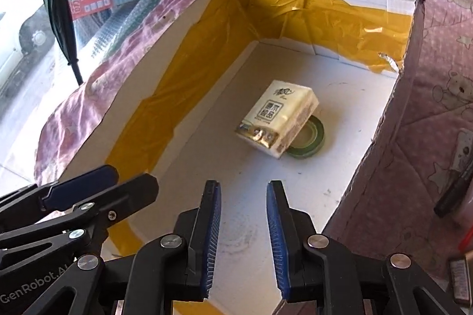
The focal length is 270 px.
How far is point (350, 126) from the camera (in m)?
0.267
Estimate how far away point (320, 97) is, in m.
0.300
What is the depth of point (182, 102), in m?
0.318
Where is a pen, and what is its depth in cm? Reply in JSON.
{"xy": [470, 164], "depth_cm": 17.8}
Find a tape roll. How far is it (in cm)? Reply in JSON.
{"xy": [310, 137], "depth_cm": 27.0}
